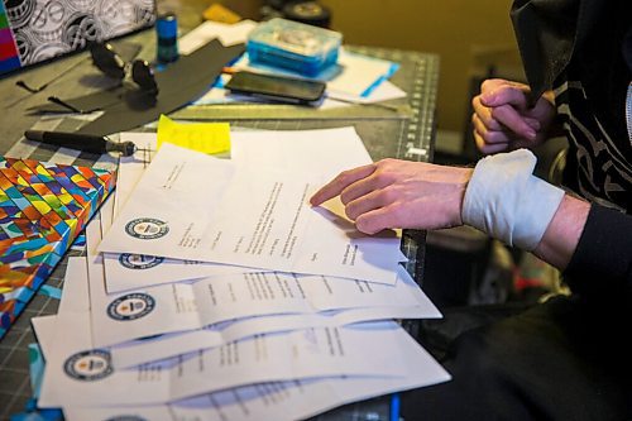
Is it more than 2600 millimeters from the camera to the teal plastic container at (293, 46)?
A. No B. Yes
A. No

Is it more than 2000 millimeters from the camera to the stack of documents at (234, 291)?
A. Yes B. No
B. No

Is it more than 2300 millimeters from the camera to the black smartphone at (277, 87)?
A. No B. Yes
A. No

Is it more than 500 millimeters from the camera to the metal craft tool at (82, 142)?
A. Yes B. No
A. Yes

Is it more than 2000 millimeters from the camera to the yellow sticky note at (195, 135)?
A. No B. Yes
A. No

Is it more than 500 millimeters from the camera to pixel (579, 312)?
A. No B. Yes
B. Yes

